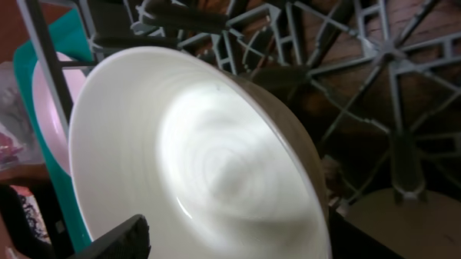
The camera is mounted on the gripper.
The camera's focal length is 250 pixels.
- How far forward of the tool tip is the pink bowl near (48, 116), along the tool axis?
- 29.8 centimetres
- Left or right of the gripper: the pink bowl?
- Left
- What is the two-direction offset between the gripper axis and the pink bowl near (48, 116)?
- 30.2 centimetres to the left; 6.2 centimetres down
